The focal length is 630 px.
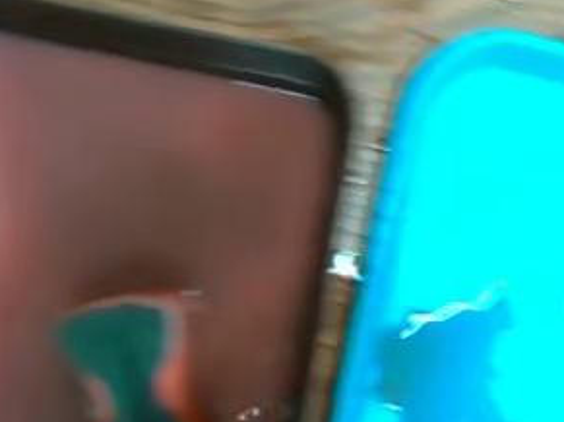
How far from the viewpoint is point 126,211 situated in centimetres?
29.9

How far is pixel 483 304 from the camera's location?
11.33 inches

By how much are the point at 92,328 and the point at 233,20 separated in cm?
14.9

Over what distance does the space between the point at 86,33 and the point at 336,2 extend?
0.364 ft

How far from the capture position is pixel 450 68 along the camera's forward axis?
0.937ft

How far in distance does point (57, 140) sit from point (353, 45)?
13.9 centimetres

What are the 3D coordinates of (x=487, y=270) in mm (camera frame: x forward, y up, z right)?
(288, -28, 98)

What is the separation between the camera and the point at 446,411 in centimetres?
28.8

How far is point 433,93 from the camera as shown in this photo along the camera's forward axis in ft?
0.945

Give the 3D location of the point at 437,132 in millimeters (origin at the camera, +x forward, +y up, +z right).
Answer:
(291, 37, 73)

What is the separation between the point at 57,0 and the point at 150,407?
0.184 metres

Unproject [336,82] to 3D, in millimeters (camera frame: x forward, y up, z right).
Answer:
(297, 60, 26)

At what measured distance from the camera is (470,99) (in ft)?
0.951

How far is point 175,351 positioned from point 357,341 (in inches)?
3.18

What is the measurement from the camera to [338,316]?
0.294 m

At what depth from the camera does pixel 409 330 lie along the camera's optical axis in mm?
290

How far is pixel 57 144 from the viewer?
30.2 centimetres

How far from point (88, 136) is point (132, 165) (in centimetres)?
2.3
